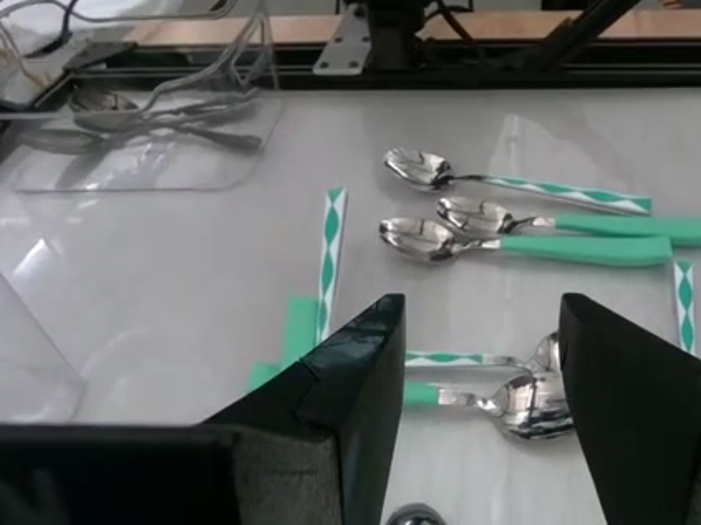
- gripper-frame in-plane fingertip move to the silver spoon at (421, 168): left: 0.017 m, then down: 0.042 m
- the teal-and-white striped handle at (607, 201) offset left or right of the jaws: right: 0.115 m
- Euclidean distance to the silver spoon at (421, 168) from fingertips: 0.319 m
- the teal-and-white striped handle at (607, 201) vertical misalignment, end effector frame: down: 0.055 m
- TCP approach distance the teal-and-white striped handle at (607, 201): 0.269 m
